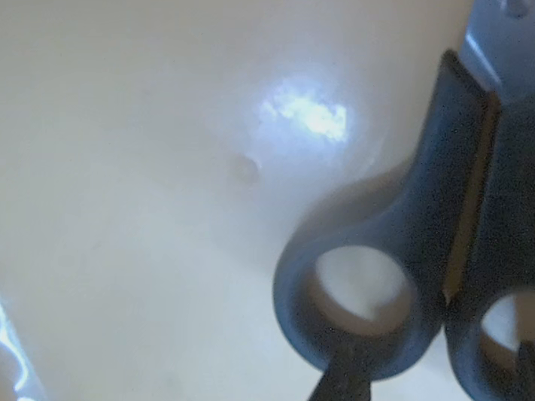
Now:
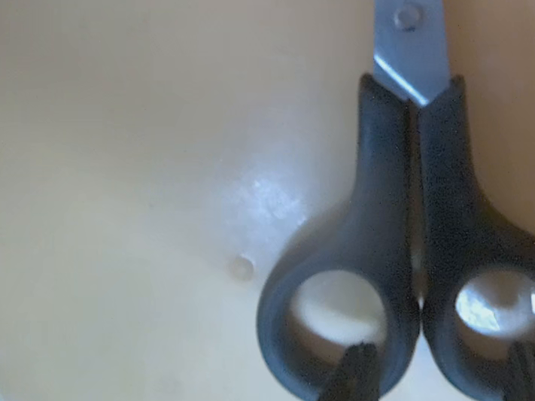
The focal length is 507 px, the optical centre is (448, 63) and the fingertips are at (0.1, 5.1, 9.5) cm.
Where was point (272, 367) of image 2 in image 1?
[284, 325]
